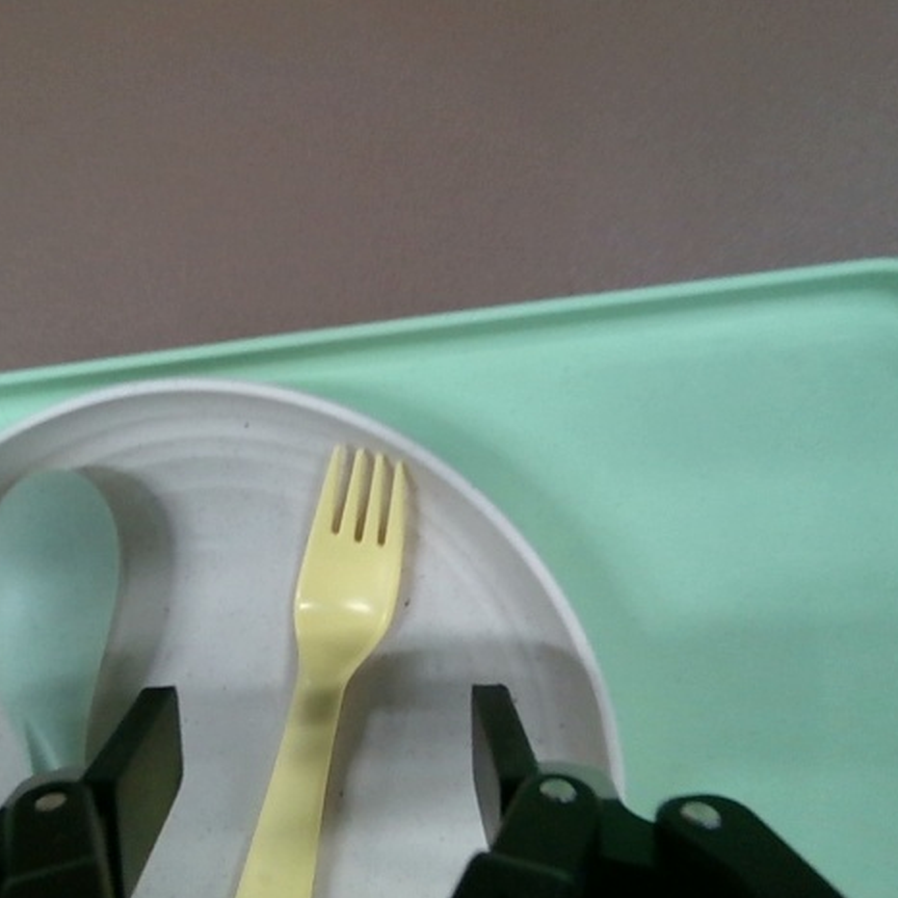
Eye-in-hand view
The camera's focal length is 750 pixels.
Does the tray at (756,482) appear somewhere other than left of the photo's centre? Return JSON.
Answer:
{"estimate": "yes"}
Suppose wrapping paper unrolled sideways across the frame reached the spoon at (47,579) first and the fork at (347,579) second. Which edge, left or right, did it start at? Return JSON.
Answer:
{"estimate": "left"}
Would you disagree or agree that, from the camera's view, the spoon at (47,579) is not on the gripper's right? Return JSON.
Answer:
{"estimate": "agree"}
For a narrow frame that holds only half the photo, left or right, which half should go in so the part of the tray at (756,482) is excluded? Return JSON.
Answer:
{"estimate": "left"}
